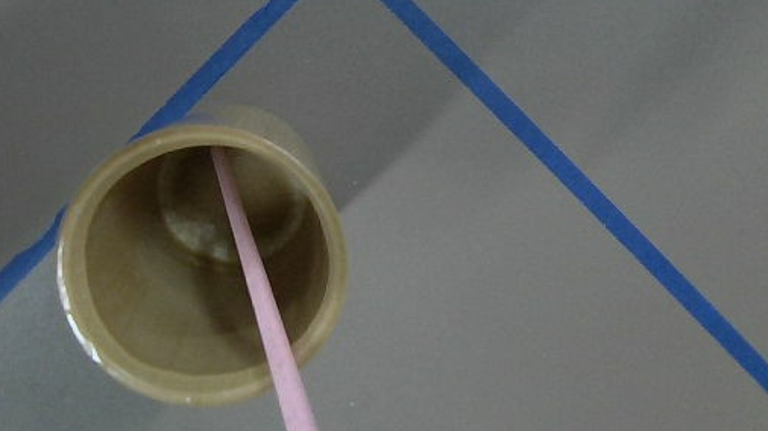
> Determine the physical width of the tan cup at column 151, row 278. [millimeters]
Roughly 83 millimeters.
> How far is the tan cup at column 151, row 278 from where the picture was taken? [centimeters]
Roughly 26.3 centimeters.
